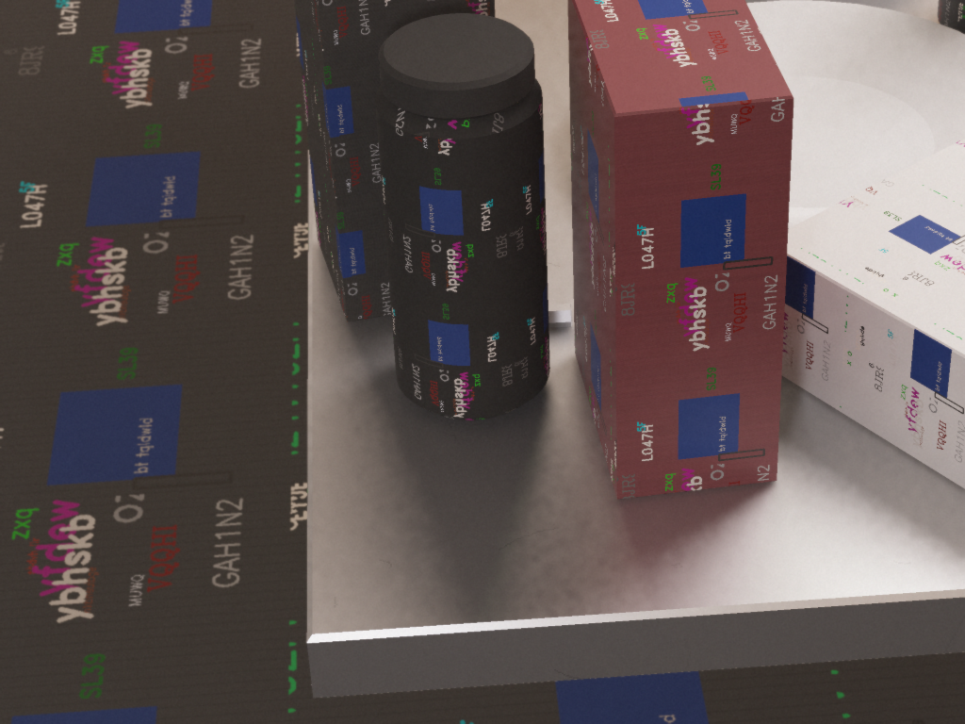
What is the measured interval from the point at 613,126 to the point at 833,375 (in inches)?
6.80

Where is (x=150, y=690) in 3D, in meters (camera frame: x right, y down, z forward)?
(-0.238, 0.235, 1.653)

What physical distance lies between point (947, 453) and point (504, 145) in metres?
0.197

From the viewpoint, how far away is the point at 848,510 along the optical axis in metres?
0.834

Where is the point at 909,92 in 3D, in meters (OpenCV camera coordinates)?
(0.197, -0.124, 1.064)

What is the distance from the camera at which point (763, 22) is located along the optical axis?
1.102 meters

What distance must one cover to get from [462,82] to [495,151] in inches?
1.14

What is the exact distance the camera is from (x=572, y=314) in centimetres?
94.1

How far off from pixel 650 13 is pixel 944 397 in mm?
173

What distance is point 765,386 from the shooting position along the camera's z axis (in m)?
0.821

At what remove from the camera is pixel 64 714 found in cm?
163.7

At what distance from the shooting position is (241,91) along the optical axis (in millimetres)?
2359

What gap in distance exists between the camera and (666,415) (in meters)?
0.823

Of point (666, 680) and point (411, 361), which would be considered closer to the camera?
point (411, 361)

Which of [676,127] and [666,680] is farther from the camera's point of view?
[666,680]

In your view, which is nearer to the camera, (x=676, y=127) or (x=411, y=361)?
(x=676, y=127)

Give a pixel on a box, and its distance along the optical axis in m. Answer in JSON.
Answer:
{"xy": [678, 238], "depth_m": 0.780}

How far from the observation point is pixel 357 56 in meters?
0.873
